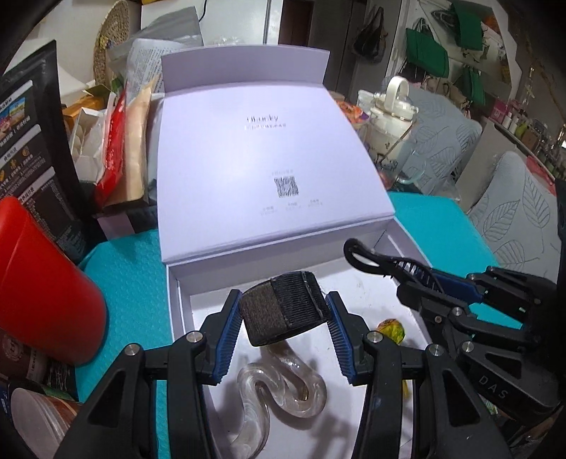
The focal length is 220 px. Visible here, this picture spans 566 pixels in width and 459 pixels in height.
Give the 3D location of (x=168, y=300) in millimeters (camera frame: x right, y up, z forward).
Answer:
(-77, -42, 130)

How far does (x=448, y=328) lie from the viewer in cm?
8.6

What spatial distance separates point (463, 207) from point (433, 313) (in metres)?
1.723

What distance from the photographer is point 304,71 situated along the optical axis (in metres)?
0.235

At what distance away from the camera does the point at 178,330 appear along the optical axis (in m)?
0.127

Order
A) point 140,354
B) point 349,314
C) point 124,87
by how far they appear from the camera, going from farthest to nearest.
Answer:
point 124,87, point 349,314, point 140,354

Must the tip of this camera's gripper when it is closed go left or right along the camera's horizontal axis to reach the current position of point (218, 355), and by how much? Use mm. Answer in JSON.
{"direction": "left", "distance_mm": 23}

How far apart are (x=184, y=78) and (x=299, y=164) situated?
188 mm

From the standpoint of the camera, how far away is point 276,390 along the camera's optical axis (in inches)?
4.62

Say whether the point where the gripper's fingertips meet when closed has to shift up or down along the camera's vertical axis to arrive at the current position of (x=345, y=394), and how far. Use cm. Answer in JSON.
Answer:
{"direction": "down", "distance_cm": 9.7}

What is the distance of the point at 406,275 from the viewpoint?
12.8 cm

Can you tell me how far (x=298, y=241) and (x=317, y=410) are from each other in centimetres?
12.9

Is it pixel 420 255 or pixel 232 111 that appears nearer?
pixel 420 255

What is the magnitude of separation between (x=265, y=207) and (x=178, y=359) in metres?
0.134

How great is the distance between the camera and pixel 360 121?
291 millimetres

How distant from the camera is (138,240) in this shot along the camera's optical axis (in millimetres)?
209

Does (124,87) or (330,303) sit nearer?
(330,303)

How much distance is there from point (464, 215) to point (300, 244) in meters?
0.368

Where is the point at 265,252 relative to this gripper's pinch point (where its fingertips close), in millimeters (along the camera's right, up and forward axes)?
(-13, 24, 44)

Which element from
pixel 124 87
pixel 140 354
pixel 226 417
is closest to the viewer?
pixel 140 354

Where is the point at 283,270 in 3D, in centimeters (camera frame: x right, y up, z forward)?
(0.2, -3.0, 20.6)

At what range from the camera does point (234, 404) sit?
0.133 metres

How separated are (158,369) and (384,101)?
460mm

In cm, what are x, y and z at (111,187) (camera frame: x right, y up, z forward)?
(-16.2, 4.9, 15.6)

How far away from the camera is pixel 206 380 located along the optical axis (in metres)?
0.063

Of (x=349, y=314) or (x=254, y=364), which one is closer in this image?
(x=349, y=314)

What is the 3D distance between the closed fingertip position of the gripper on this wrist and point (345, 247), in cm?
5.1
